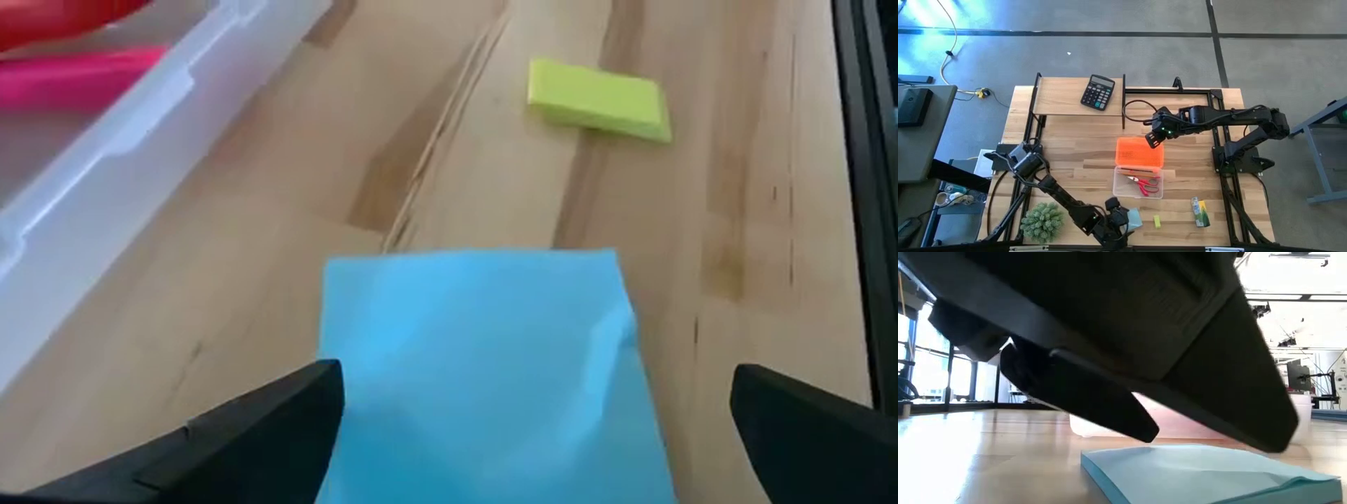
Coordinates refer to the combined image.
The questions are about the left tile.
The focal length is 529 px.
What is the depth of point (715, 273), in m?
0.15
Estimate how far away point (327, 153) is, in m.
0.15
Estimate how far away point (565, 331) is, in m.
0.13
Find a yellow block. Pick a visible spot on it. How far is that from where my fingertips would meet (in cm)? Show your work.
Where the fingertips would meet: pixel (550, 390), depth ~ 11.0 cm
Yellow block: pixel (600, 98), depth ~ 17.5 cm
Ahead = object depth - fingertip depth = 17.5 - 11.0 = 6.5 cm
Right of the fingertips ~ 2.3 cm
Down from the fingertips ~ -8.6 cm
Straight-line distance = sqrt(ahead**2 + right**2 + down**2) = sqrt(6.5**2 + 2.3**2 + (-8.6)**2) = 11.0 cm
